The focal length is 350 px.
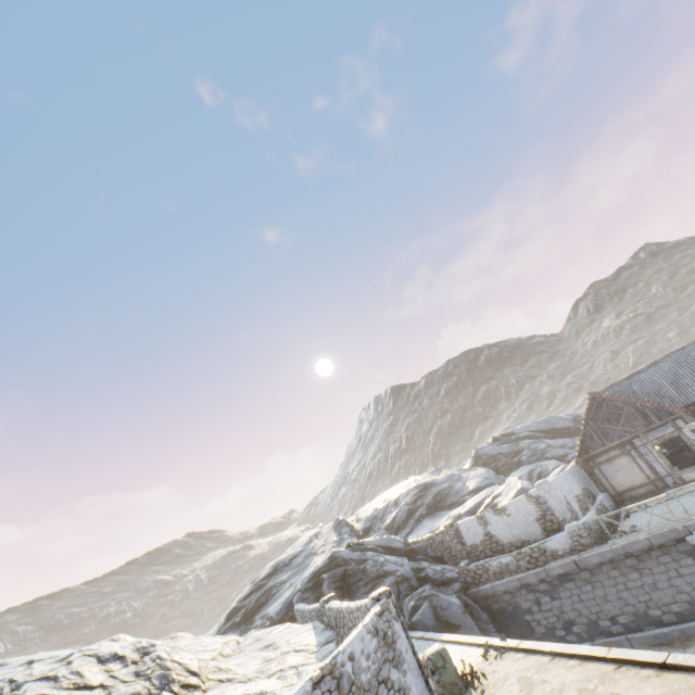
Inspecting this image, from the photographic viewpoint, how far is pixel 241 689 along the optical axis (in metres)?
11.6

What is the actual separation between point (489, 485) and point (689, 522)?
17.4 m

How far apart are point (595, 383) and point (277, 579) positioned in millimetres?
77291

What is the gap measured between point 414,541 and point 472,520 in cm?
550

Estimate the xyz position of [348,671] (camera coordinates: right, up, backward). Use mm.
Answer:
(13, -7820, -8383)

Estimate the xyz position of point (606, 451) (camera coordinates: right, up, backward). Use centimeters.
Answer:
(1514, -606, -2031)

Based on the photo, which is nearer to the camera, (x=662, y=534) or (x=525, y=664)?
(x=525, y=664)

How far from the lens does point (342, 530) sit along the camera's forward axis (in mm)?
27734

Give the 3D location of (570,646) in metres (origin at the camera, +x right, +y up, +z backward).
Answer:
(6.18, -8.28, -9.62)

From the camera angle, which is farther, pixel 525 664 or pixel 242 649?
pixel 242 649

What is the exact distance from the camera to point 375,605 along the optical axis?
10883 mm

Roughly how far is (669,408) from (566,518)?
315 inches

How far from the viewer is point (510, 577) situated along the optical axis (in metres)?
17.7

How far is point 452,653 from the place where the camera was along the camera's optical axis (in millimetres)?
12922

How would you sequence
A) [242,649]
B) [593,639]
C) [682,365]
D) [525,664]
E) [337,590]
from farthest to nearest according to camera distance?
[682,365] > [337,590] > [242,649] > [593,639] > [525,664]

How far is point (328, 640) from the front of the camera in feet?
46.7

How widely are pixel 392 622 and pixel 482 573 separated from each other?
10644 millimetres

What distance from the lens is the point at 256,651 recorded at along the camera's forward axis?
614 inches

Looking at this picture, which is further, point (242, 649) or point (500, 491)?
point (500, 491)

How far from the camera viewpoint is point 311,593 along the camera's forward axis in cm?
2053

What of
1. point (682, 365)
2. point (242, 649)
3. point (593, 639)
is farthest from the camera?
point (682, 365)

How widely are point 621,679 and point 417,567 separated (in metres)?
13.4

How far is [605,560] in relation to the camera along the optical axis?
50.3 ft
